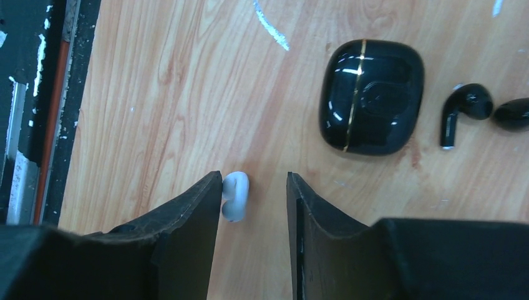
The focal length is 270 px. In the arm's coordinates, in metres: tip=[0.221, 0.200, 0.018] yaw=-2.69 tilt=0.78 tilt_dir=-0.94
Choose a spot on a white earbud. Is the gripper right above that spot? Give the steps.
White earbud: at (236, 184)
Where the gripper would land: (254, 177)
Error right in the picture: about -0.009 m
Error up in the picture: about -0.002 m
Picture right, in the arm's axes = (cos(yaw), sin(yaw)) = (cos(-2.69), sin(-2.69)) = (-0.900, -0.436)
Picture up, in the arm's axes = (-sin(yaw), cos(yaw)) = (0.436, -0.900)
Move = error right * picture right + error up * picture up = -0.009 * (-0.900, -0.436) + (-0.002) * (0.436, -0.900) = (0.007, 0.006) m
Target = tip + move = (0.221, 0.200) + (0.007, 0.006) = (0.228, 0.206) m
Distance to move = sqrt(0.007^2 + 0.006^2) = 0.009 m
Lined up (within 0.02 m)? 0.009 < 0.02, so yes
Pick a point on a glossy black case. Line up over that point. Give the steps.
Glossy black case: at (373, 81)
Where the gripper would land: (254, 177)
Error right in the picture: about 0.060 m
Error up in the picture: about 0.050 m
Picture right, in the arm's axes = (cos(yaw), sin(yaw)) = (cos(-2.69), sin(-2.69)) = (-0.900, -0.436)
Picture up, in the arm's axes = (-sin(yaw), cos(yaw)) = (0.436, -0.900)
Move = error right * picture right + error up * picture up = 0.060 * (-0.900, -0.436) + 0.050 * (0.436, -0.900) = (-0.032, -0.071) m
Target = tip + move = (0.221, 0.200) + (-0.032, -0.071) = (0.189, 0.129) m
Distance to move = sqrt((-0.032)^2 + (-0.071)^2) = 0.078 m
Lined up already (within 0.02 m)? 0.078 >= 0.02, so no
